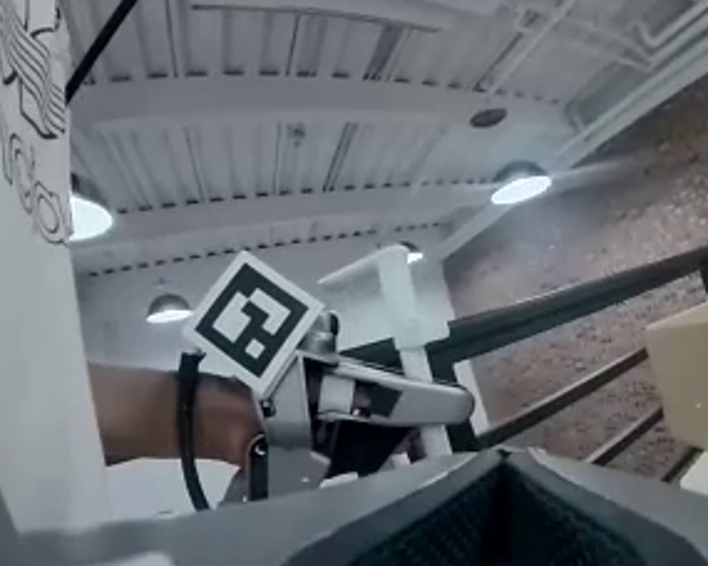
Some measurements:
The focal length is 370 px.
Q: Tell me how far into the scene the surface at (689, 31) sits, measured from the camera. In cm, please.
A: about 164.2 cm
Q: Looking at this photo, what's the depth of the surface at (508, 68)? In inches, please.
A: about 90.4 in
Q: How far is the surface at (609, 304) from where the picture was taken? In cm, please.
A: about 76.7 cm
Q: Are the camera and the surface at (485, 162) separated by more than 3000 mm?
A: yes
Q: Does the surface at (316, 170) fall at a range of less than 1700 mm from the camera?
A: no
